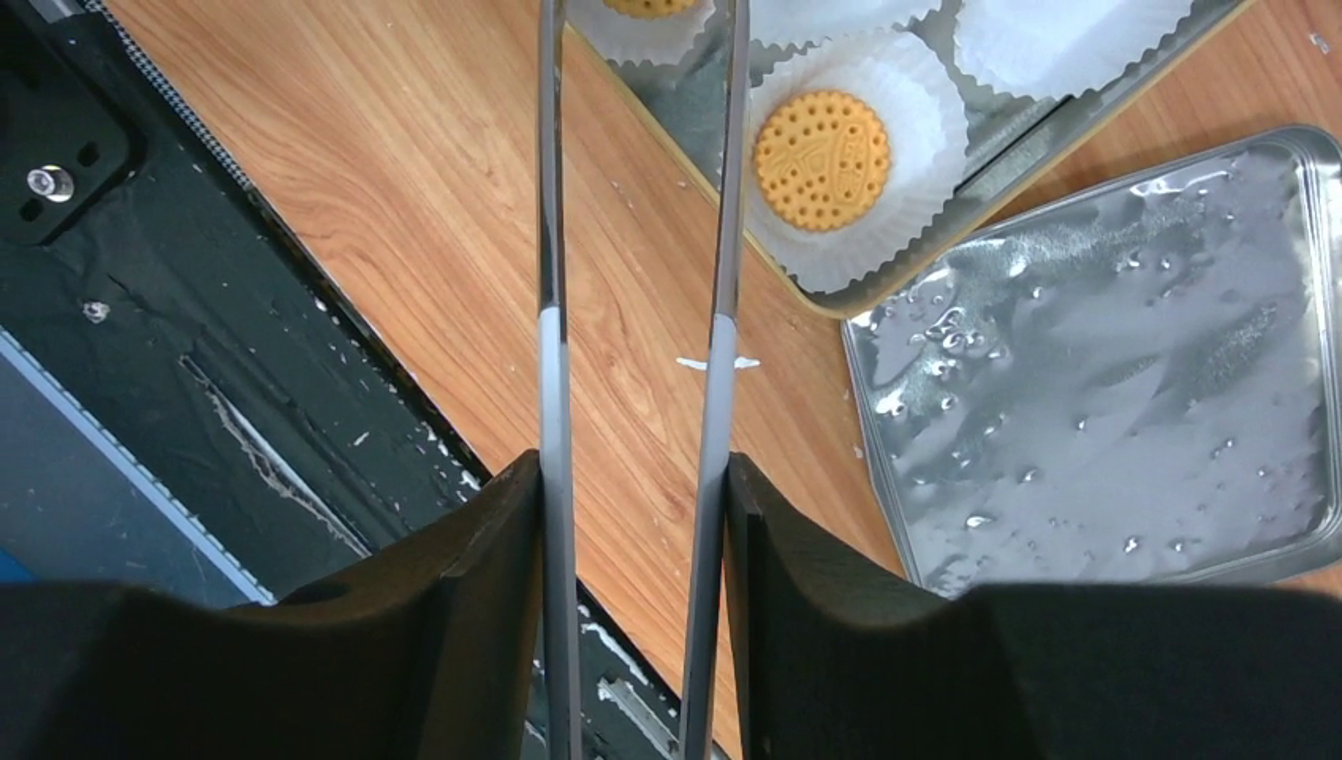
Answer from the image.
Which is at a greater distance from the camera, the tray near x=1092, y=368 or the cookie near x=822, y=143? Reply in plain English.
Depth comparison of the tray near x=1092, y=368 and the cookie near x=822, y=143: the farther is the tray.

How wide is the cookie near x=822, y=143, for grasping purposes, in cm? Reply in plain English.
A gripper closing on the cookie near x=822, y=143 needs an opening of about 4.7 centimeters.

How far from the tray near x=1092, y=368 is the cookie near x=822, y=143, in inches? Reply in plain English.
The vector from the cookie near x=822, y=143 to the tray near x=1092, y=368 has a length of 5.8 inches.

